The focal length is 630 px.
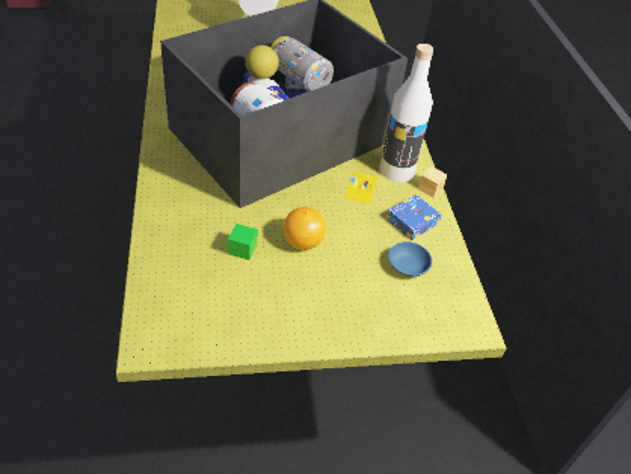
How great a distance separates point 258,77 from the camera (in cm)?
131.5

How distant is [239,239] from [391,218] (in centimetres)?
31.0

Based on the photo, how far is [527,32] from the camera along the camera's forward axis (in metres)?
1.529

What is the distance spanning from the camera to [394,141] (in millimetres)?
1270

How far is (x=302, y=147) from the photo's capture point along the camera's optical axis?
1.243 m

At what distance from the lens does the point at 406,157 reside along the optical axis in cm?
129.0

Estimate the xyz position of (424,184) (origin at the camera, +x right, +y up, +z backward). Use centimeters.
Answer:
(22.7, 10.9, -130.9)

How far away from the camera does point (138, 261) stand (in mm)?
1136

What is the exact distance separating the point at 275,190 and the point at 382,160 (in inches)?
9.45

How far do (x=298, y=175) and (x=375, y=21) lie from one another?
0.746 m

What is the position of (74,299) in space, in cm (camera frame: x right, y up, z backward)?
(-68.2, -17.7, -180.0)

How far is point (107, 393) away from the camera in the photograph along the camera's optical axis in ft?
5.313

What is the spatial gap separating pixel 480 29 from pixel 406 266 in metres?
0.951

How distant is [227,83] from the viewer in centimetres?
140.9

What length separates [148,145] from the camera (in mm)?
1352

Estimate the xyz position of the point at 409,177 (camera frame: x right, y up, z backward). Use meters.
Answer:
(0.201, 0.127, -1.341)
